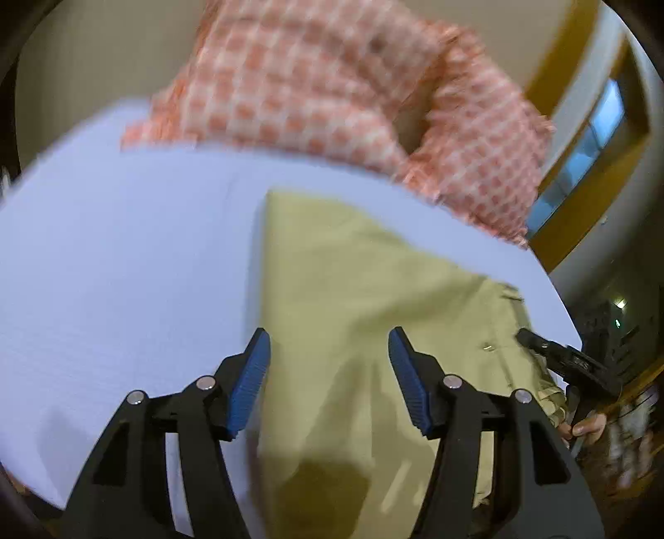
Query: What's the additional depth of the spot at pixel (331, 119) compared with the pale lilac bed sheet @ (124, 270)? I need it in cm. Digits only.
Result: 19.6
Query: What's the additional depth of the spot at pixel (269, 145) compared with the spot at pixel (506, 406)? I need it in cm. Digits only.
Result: 25.3
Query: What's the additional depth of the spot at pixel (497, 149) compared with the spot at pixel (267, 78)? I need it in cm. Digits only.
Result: 12.3
